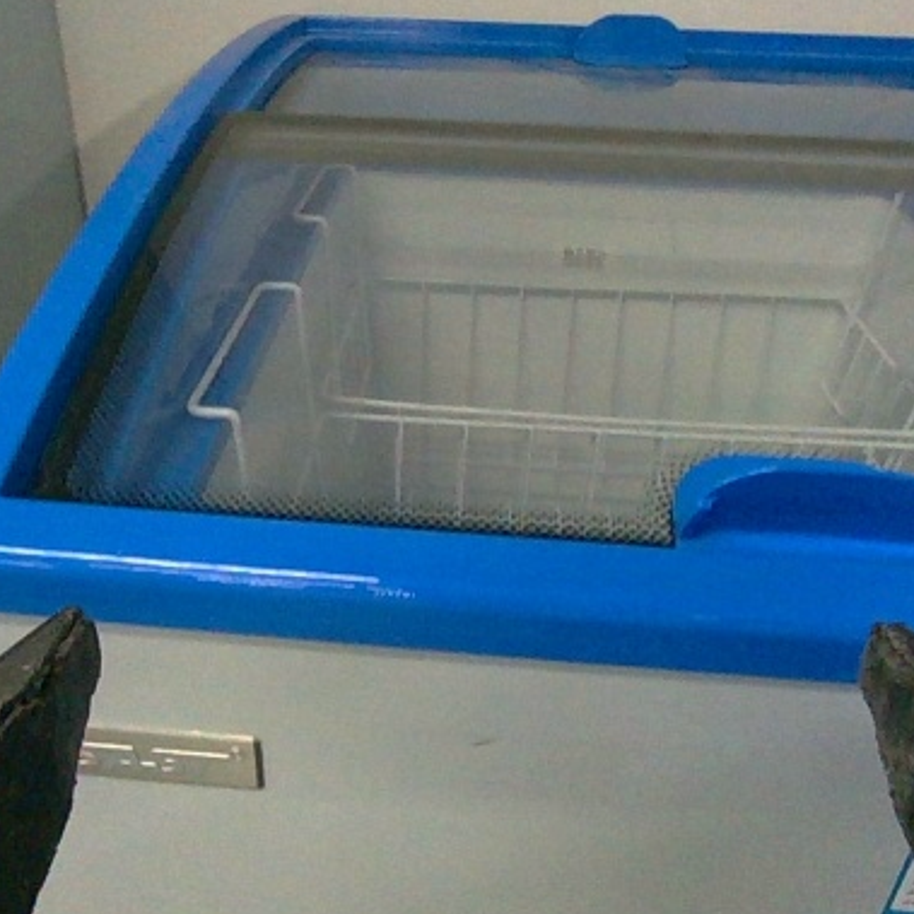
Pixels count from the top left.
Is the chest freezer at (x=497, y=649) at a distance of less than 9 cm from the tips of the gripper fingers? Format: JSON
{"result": false}

